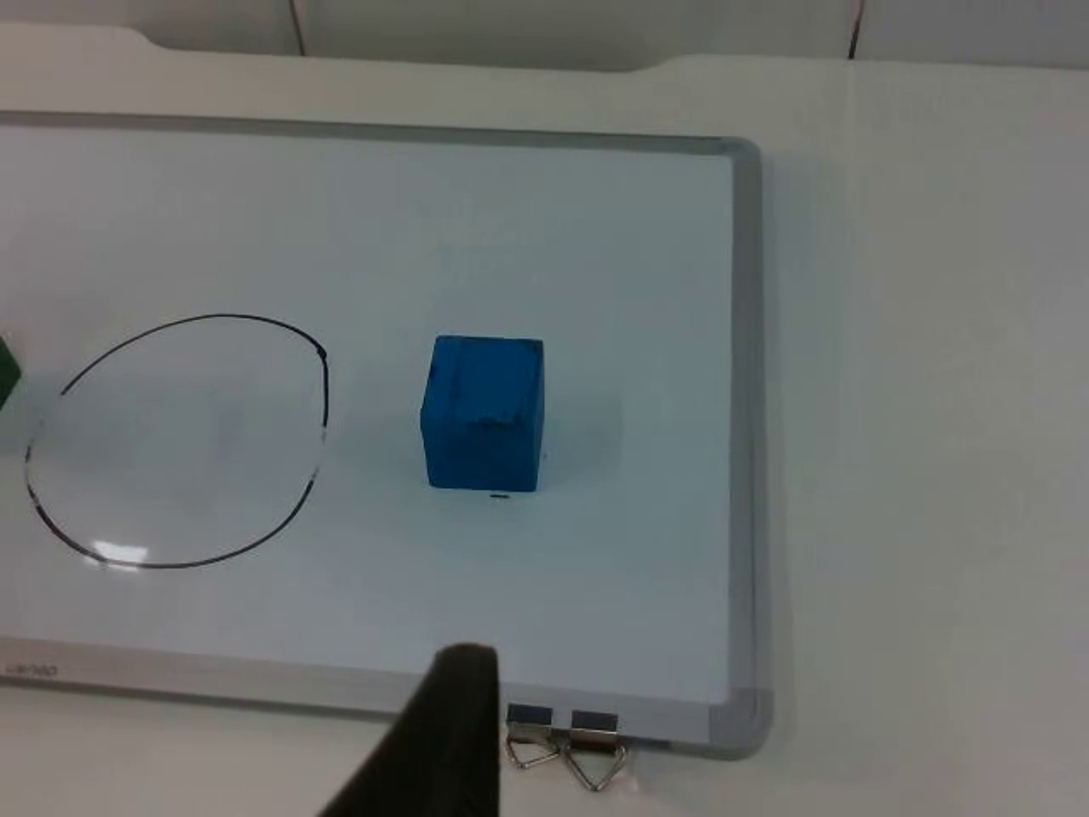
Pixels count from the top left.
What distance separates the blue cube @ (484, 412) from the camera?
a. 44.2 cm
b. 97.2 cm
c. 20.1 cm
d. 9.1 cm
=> a
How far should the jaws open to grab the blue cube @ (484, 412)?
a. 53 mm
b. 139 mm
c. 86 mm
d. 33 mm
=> a
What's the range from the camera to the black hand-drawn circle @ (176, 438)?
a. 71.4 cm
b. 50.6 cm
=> b
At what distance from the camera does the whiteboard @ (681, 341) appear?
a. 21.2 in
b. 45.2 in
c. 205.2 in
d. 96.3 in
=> a
